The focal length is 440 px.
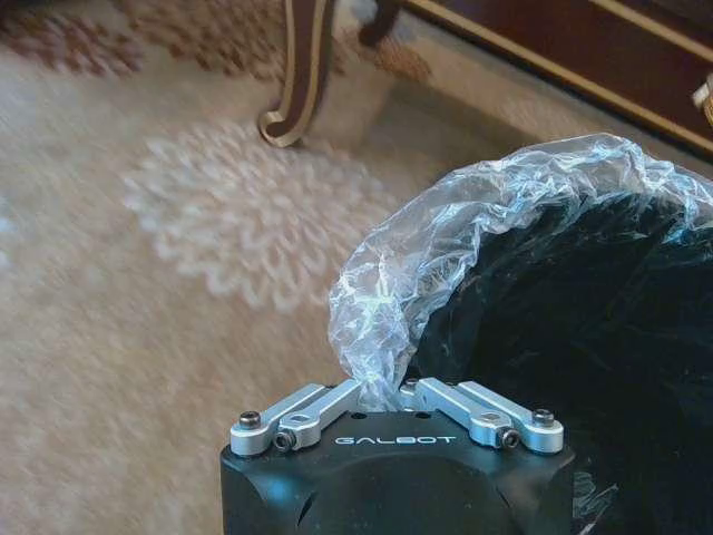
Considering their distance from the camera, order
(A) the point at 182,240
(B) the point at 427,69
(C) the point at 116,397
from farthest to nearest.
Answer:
1. (B) the point at 427,69
2. (A) the point at 182,240
3. (C) the point at 116,397

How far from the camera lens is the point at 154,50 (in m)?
0.893

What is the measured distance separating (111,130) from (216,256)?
29.9 cm

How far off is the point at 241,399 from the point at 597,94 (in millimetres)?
641

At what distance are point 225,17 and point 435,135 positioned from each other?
0.618 metres

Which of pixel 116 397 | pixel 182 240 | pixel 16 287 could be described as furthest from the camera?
pixel 182 240

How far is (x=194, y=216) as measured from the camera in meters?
0.631

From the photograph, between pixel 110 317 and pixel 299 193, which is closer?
pixel 110 317

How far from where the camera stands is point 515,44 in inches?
24.06

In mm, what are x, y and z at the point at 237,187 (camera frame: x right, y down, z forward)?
(-193, -137, 706)

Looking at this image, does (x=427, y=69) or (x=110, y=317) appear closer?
(x=110, y=317)

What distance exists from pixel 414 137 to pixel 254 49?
0.442 m

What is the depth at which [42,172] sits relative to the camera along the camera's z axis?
0.589 metres

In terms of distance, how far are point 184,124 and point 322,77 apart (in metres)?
0.256

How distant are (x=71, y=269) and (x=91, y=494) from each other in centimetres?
26.0

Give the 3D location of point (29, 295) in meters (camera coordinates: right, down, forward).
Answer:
(-0.358, 0.025, 0.474)

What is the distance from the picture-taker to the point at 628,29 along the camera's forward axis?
56.5cm

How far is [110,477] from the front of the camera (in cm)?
39.1

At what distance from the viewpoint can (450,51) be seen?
5.201 feet

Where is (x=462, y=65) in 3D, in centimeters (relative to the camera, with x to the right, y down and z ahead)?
(36.9, -73.1, 153.4)

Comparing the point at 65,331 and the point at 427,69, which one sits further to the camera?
the point at 427,69

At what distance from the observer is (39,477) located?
0.374 metres

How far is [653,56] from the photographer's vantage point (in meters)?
0.579
